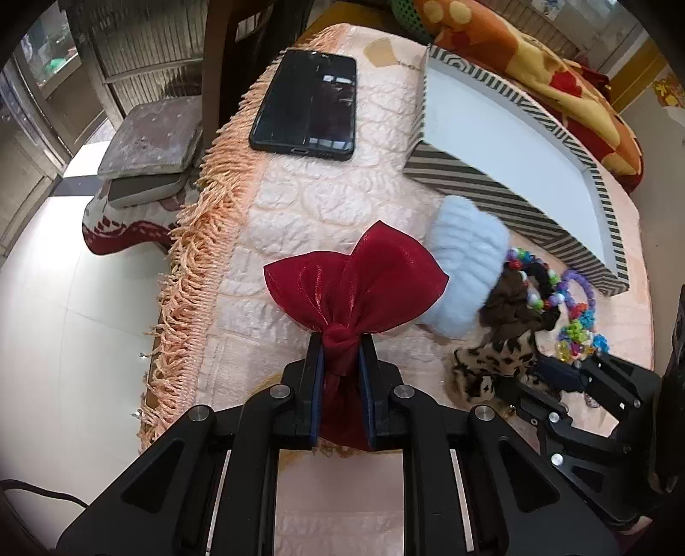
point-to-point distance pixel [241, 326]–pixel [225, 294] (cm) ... 2.0
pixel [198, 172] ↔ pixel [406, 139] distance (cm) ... 51.3
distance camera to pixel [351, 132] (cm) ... 17.4
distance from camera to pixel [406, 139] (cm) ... 18.9
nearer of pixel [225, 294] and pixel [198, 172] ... pixel [225, 294]
